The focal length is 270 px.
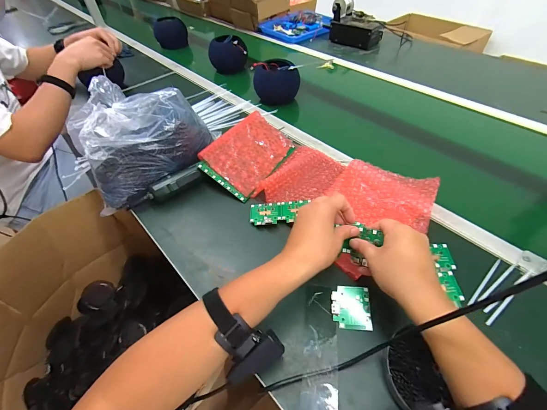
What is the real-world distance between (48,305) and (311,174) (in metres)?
0.828

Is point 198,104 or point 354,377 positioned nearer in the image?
point 354,377

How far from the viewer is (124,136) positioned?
50.4 centimetres

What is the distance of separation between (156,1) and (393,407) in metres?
2.319

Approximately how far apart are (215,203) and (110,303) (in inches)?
24.78

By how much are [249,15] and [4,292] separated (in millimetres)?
1323

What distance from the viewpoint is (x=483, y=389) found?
0.235 metres

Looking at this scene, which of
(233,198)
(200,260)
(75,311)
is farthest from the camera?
(75,311)

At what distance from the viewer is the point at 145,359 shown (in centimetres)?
28.3

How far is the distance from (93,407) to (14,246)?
597 millimetres

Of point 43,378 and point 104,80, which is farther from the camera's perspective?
point 43,378

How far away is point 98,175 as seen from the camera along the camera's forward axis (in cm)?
54.0

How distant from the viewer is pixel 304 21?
1259mm

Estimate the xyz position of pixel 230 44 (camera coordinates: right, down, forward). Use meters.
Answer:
(-0.145, -0.546, 0.922)

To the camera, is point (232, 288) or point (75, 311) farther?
point (75, 311)

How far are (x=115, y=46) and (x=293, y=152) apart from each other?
693mm

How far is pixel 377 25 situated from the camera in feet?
3.400

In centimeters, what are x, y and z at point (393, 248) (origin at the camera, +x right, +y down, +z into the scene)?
(14.9, 5.4, 33.7)

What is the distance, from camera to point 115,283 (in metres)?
0.932

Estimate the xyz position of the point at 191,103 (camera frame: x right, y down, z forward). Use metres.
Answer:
(-0.245, -0.306, 0.814)

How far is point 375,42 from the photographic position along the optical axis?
1096mm

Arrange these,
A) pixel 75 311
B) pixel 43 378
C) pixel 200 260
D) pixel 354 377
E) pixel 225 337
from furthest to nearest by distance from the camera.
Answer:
1. pixel 75 311
2. pixel 43 378
3. pixel 200 260
4. pixel 354 377
5. pixel 225 337

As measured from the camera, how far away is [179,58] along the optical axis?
1.191 m
